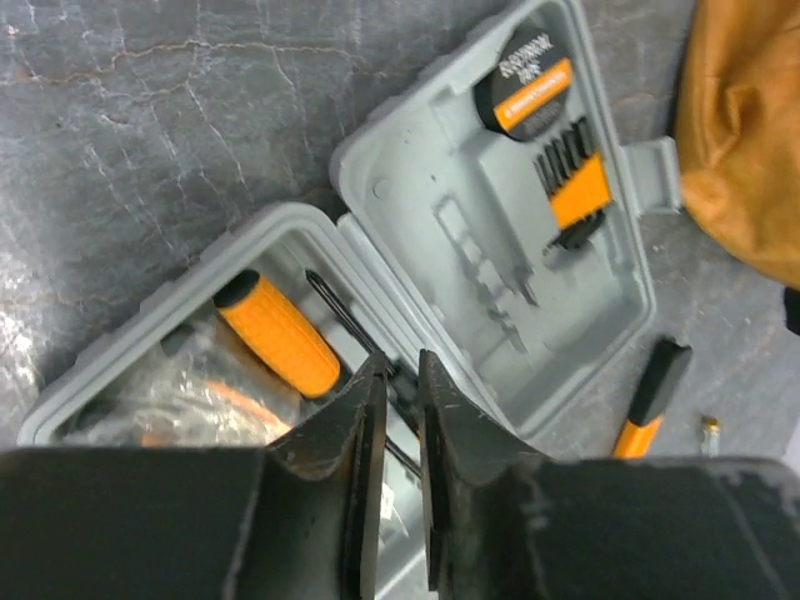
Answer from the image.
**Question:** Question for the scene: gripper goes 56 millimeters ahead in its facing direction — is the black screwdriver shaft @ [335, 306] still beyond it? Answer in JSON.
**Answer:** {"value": false}

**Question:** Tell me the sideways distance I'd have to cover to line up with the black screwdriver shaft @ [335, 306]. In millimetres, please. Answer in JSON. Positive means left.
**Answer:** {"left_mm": 26}

